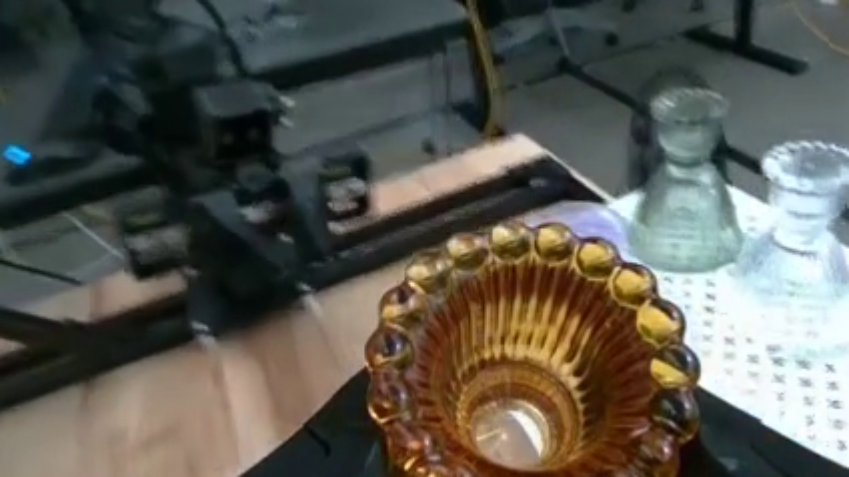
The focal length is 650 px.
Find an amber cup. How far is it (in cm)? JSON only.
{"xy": [531, 359], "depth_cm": 9.6}
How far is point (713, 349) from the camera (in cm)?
32.7
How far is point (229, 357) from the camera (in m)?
0.618
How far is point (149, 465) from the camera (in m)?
0.526
